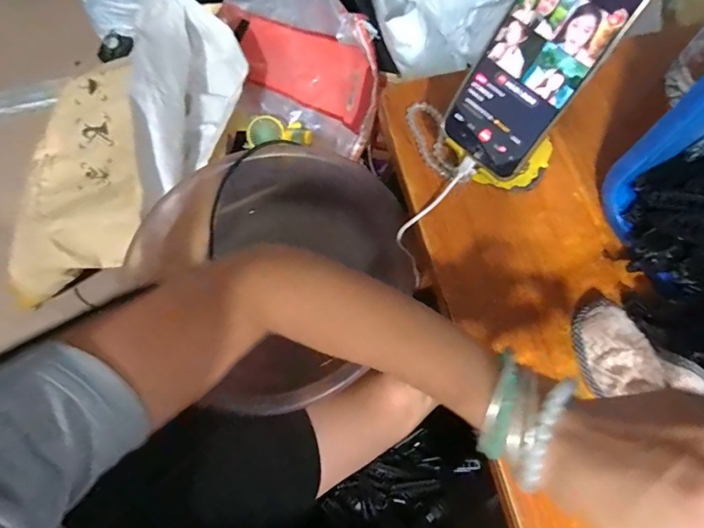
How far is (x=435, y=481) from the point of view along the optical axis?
637 mm

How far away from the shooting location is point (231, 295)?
247 millimetres

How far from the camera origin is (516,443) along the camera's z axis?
19.9 centimetres

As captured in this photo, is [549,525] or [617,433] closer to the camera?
[617,433]

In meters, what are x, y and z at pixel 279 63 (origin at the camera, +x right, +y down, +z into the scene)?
(-0.135, -0.385, 0.812)

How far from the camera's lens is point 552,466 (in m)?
0.188

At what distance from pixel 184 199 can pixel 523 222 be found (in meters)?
0.463

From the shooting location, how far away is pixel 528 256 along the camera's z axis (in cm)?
35.5

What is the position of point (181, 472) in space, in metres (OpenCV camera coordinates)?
(-0.176, 0.218, 0.455)

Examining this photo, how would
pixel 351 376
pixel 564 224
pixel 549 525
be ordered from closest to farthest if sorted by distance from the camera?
1. pixel 549 525
2. pixel 564 224
3. pixel 351 376

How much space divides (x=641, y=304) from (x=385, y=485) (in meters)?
0.482

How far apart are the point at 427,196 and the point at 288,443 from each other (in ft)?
1.066

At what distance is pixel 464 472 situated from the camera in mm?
637

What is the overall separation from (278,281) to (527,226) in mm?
237

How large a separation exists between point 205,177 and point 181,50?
0.876ft

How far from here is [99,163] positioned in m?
0.753

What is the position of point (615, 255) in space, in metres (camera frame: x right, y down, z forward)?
(0.237, -0.008, 0.347)

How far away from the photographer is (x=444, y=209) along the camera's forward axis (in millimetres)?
370

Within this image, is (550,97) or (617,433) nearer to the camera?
(617,433)

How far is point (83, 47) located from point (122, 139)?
0.930 m

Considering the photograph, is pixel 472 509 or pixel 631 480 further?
pixel 472 509

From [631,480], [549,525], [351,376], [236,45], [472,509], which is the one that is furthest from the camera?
[236,45]

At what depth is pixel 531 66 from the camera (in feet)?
0.977
